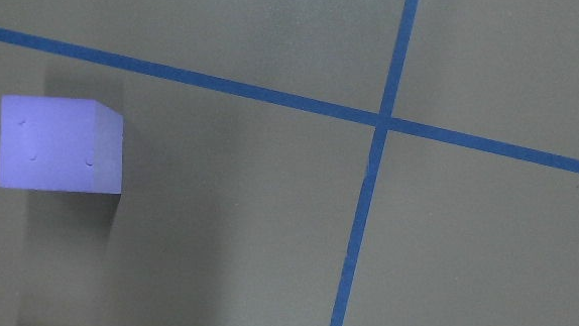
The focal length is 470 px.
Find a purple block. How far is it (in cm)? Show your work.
Position in the image: (61, 144)
Edge pixels: (59, 189), (63, 98)
Size in the image = √((63 - 59)² + (189 - 98)²) = 91 px
True size ≈ 6.0 cm
Depth = focal length · true size / size in the image = 470 · 6.0 / 91 = 31.0 cm
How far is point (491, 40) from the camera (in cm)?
36.5
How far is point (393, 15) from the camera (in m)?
0.36
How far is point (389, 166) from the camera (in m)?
0.37
